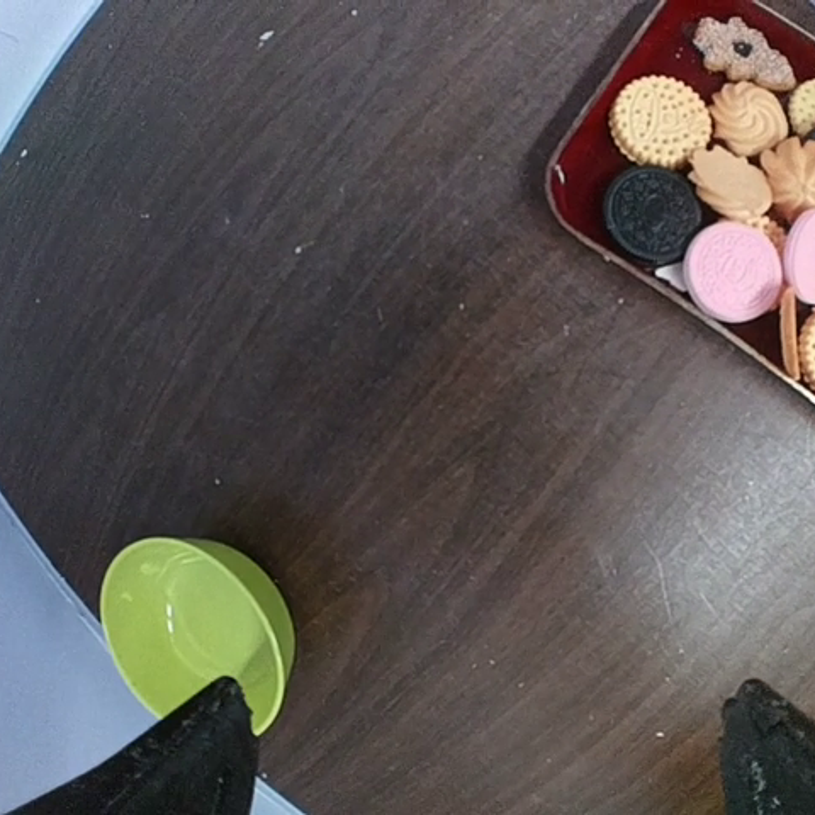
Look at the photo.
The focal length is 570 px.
<question>Would pulling the small lime-green bowl at (192, 615) to the left bring it closer to the centre of the photo?
a: no b: yes</question>
<answer>a</answer>
<question>Which side of the frame, left or right, holds the red tray at (586, 162)?
a: right b: left</question>
<answer>a</answer>
